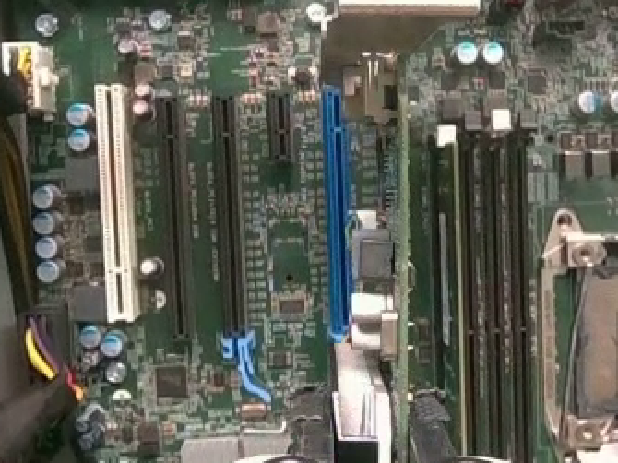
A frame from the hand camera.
**What depth would a depth sensor at the camera report for the spot at pixel x=286, y=388?
A. 0.133m B. 0.283m C. 0.605m D. 1.291m**
B

**What depth would a depth sensor at the camera report for the spot at pixel x=334, y=124?
A. 0.269m B. 0.567m**
A

**need distance the spot at pixel x=106, y=318 to the spot at pixel x=528, y=334
A. 0.016m B. 0.161m C. 0.075m D. 0.035m**
B

**How far does the spot at pixel x=107, y=386 lie from the point of view of this shot?
A. 0.281m B. 0.647m C. 0.426m D. 0.983m**
A

**How far does the camera sit from the spot at pixel x=106, y=318?
A. 0.514m B. 0.272m C. 0.076m D. 0.144m**
B

**So is the spot at pixel x=146, y=218 further from the camera than 0.6m, would you say?
A. No B. Yes**
A

**What's the range from the camera to the spot at pixel x=427, y=218?
A. 0.277m B. 1.241m C. 0.586m D. 0.131m**
A

